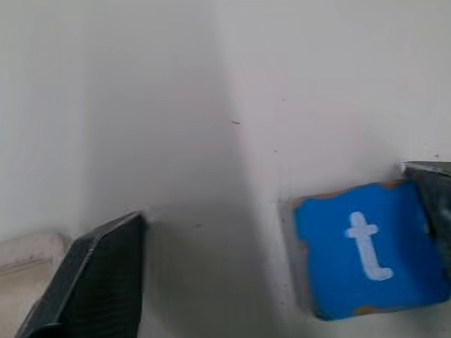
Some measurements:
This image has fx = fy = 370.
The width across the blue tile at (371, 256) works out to 3.0 centimeters.
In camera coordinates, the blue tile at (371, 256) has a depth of 9.0 centimeters.
